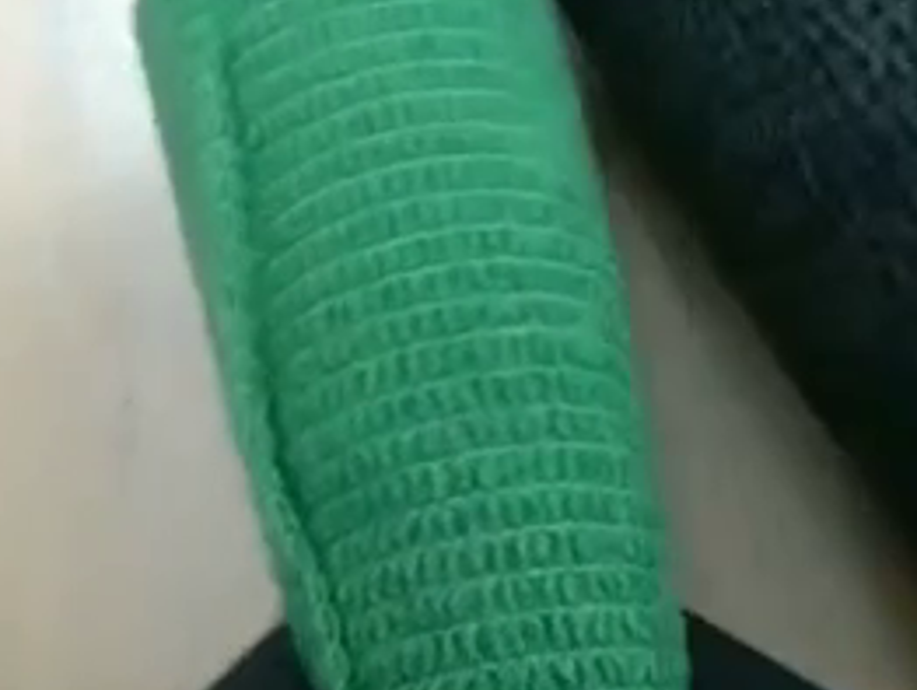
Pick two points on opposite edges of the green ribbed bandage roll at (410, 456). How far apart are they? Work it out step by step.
Physical size ≈ 3.0 cm
Edges: (254, 490), (644, 407)
Size in the image = √((644 − 254)² + (490 − 407)²) = 399 px
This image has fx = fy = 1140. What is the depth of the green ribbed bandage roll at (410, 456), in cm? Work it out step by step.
Depth = focal length × physical size ÷ size in the image = 1140 × 3.0 ÷ 399 = 8.6 cm
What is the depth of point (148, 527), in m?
0.112
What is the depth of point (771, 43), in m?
0.082
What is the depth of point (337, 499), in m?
0.083
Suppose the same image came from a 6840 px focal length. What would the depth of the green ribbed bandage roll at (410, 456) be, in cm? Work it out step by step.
Depth = focal length × physical size ÷ size in the image = 6840 × 3.0 ÷ 399 = 51.4 cm
